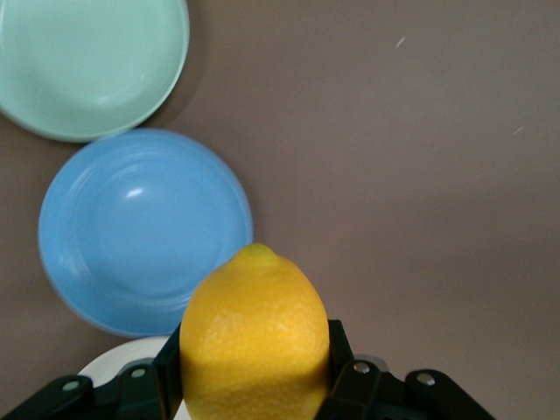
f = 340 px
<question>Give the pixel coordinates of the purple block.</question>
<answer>No purple block in view</answer>
<question>Where in the image can you see the mint plate?</question>
<answer>column 88, row 62</answer>
<question>Is point column 381, row 209 at less than 10 inches from the camera? Answer yes or no.</question>
<answer>No</answer>
<question>Quick one: depth of the lemon (inches)? Digits only.</question>
<answer>4.5</answer>
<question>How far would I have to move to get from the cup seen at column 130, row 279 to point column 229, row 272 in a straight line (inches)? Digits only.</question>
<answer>Cup not found</answer>
